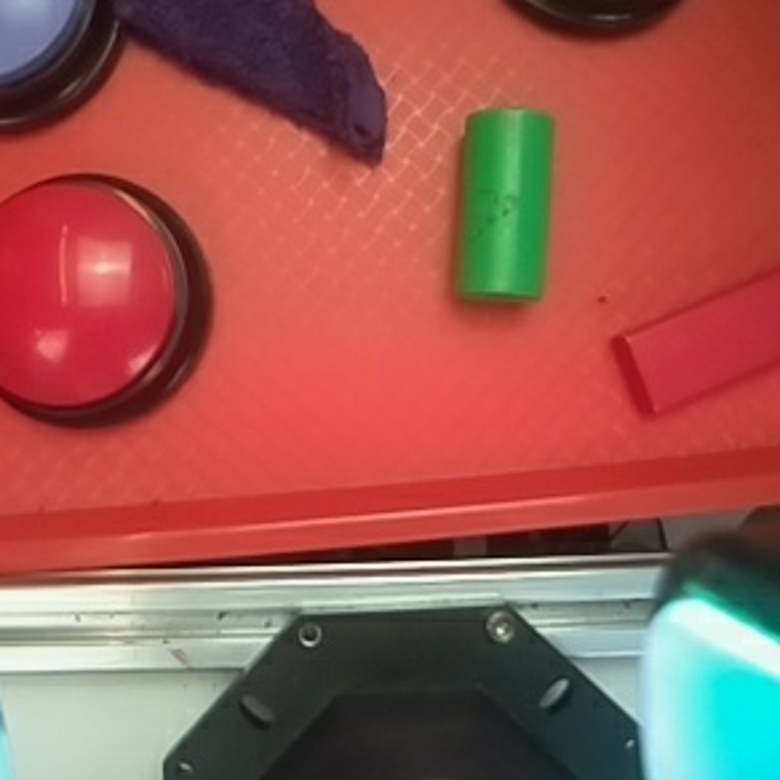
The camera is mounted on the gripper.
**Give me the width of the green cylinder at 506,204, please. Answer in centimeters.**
Approximately 3.0 cm.

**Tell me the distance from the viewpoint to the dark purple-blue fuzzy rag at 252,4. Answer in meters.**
Approximately 0.301 m.

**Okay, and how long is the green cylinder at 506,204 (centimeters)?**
Approximately 6.2 cm.

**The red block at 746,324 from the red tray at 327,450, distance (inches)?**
Approximately 5.9 in.

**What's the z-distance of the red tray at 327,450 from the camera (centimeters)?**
Approximately 30.4 cm.

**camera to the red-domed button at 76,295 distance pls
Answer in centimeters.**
Approximately 27.5 cm.

